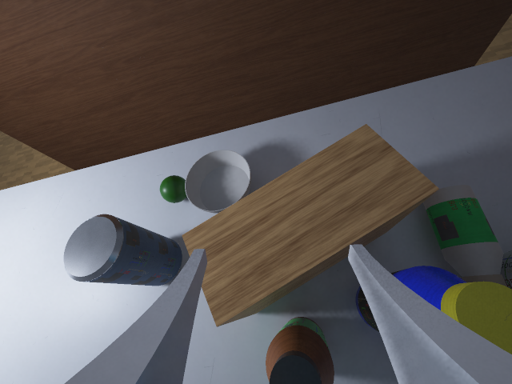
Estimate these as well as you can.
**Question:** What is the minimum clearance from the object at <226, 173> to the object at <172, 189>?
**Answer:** 0.9 cm

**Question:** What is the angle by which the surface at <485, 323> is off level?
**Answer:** 0 degrees

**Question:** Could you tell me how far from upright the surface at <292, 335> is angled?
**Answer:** 23 degrees

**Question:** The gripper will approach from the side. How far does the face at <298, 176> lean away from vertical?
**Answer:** 90 degrees

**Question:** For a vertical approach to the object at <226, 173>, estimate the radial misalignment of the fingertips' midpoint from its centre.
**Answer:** 16.5 cm

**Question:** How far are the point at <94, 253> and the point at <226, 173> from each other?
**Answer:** 19.8 cm

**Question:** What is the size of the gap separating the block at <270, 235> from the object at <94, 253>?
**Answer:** 6.9 cm

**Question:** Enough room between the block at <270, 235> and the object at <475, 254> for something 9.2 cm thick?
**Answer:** nope

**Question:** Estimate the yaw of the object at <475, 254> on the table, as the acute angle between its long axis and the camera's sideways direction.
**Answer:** 88 degrees

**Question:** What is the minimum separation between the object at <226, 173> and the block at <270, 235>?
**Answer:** 4.6 cm

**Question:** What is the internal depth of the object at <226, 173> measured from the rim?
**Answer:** 3.1 cm

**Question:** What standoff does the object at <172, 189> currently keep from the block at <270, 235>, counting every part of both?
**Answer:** 11.3 cm

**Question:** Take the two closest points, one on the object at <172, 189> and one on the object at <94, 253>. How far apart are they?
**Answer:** 5.1 cm

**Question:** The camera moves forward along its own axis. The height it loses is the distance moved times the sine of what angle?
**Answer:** 63 degrees

